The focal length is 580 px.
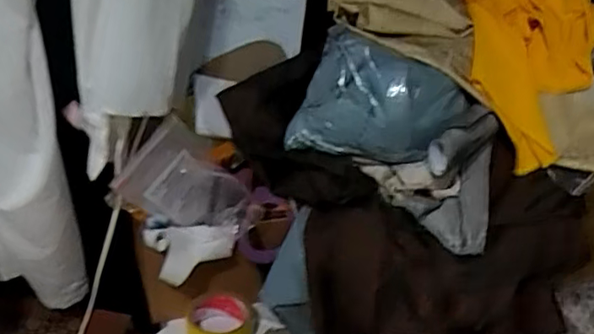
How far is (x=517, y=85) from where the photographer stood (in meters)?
0.949

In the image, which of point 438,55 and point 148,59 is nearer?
point 148,59

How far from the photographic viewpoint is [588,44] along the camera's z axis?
0.897 metres

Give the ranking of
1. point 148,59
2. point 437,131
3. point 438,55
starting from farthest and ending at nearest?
point 438,55 → point 437,131 → point 148,59

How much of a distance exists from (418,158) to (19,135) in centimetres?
56.0

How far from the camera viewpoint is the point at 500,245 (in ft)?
2.759

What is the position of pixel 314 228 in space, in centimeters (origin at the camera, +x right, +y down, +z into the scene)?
(2.5, 9.1, 85.4)

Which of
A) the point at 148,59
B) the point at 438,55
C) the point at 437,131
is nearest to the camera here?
the point at 148,59

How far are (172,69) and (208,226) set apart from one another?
21.9 centimetres

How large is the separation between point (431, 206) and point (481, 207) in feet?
0.232

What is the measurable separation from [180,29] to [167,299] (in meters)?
0.394

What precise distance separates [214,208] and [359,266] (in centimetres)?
23.3

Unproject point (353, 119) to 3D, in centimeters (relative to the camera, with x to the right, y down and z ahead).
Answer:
(8.0, -6.7, 82.3)

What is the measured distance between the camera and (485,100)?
0.876 metres

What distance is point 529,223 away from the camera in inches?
32.80

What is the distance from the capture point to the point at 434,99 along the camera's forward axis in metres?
0.819

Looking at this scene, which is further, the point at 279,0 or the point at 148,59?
the point at 279,0

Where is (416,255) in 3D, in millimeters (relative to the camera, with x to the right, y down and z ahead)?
(178, 133, 863)

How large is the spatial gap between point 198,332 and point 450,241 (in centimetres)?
39.1

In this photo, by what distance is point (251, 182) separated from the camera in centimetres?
87.0

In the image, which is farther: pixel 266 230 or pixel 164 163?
pixel 266 230

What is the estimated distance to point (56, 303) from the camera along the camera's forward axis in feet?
3.178

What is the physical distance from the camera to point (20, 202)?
33.16 inches
